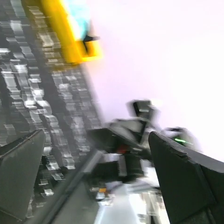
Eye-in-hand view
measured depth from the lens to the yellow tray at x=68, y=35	58.7 centimeters
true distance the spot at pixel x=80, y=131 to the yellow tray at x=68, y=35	31.8 centimeters
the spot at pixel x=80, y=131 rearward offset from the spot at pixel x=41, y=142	43.2 centimeters
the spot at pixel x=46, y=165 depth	35.9 centimeters
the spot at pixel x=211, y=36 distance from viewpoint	73.8 centimeters
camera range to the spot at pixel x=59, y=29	58.8 centimeters
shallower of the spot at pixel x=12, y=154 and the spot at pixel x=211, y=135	the spot at pixel x=12, y=154
